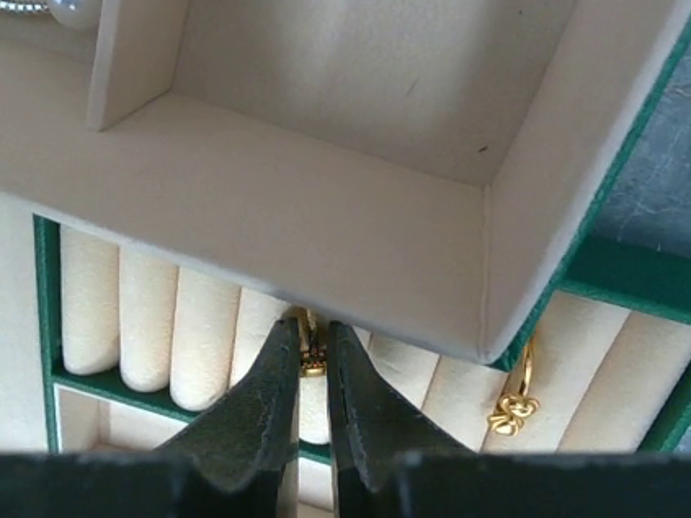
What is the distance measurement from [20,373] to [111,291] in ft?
0.220

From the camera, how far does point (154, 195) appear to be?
0.329 ft

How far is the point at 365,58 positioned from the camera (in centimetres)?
12.8

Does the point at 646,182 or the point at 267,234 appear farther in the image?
the point at 646,182

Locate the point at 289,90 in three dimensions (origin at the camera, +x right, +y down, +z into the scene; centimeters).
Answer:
(-1.2, -3.6, 13.4)

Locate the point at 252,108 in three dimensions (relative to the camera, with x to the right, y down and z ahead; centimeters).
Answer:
(-2.0, -3.3, 13.8)

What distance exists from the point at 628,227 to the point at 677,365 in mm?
30

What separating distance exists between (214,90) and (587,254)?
0.284ft

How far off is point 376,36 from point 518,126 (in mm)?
34

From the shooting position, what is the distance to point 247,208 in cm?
10.4

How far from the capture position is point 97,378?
0.168 m

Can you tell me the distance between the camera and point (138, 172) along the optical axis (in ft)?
0.345

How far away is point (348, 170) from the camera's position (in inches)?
5.06

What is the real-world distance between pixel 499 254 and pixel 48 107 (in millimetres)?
86

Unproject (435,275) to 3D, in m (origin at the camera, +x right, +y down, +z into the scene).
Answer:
(0.014, 0.003, 0.101)

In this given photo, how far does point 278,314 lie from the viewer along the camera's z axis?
147 millimetres

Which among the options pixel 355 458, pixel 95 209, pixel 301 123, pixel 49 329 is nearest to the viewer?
pixel 355 458

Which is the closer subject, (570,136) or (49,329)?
(570,136)

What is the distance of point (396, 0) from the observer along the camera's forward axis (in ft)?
0.400

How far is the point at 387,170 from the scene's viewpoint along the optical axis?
0.134m

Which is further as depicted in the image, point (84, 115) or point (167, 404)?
point (167, 404)

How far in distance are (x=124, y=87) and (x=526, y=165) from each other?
0.073 metres

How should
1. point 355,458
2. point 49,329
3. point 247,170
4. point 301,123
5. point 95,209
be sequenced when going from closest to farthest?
point 355,458, point 95,209, point 247,170, point 301,123, point 49,329
